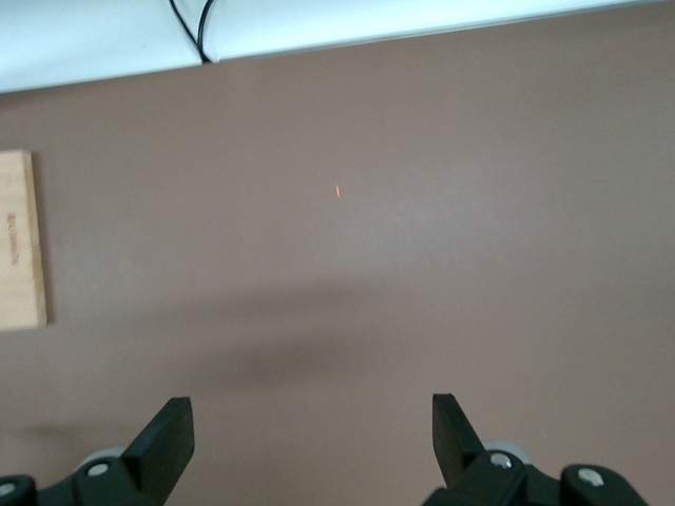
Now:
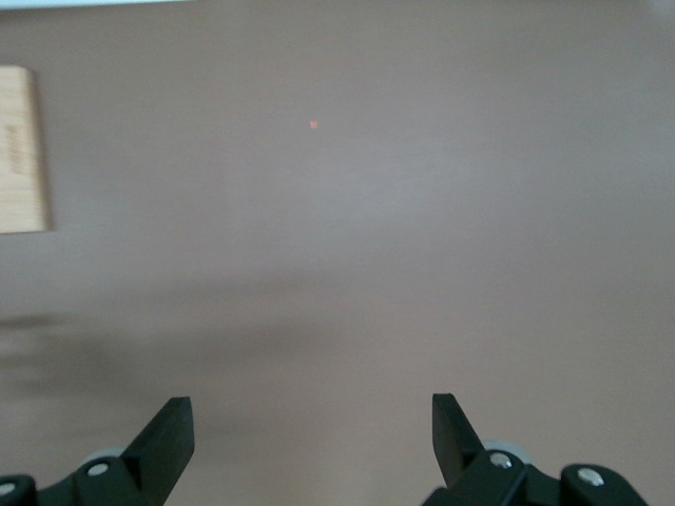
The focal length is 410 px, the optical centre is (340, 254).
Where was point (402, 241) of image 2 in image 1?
[450, 323]
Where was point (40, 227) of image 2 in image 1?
[39, 321]
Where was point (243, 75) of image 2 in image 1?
[255, 140]
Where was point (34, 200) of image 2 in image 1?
[32, 293]
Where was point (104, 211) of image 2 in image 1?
[108, 300]
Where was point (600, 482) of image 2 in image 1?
on the gripper
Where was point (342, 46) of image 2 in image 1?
[366, 100]
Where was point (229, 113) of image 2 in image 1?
[241, 183]
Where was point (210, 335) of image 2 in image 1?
[227, 441]
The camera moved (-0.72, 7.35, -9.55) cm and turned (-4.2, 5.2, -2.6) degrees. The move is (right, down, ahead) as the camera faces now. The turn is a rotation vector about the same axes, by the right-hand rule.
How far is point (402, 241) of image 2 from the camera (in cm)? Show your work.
In image 1: (450, 323)
Lens distortion: small
Corrected for the turn = (450, 323) rotated by (4.2, -5.2, 2.6) degrees = (408, 295)
Parallax in y = 295 − 241 = 54 px
Pixels from centre = 295 − 254 = 41 px
Depth = (focal length × move down − pixels from centre × move ahead) ÷ parallax = (410 × 7.35 − 41 × (-9.55)) ÷ 54 = (3013.5 − (-391.55)) ÷ 54 = 3405.05 ÷ 54 = 63.1 cm
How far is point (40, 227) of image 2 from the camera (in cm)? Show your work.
In image 1: (39, 321)
Lens distortion: small
Corrected for the turn = (39, 321) rotated by (4.2, -5.2, 2.6) degrees = (-22, 279)
Parallax in x = -22 − 40 = -62 px
Pixels from centre = -22 − 340 = -362 px
Depth = (focal length × move right − pixels from centre × move ahead) ÷ parallax = (410 × (-0.72) − (-362) × (-9.55)) ÷ (-62) = (-295.2 − 3457.1) ÷ (-62) = -3752.3 ÷ (-62) = 60.5 cm
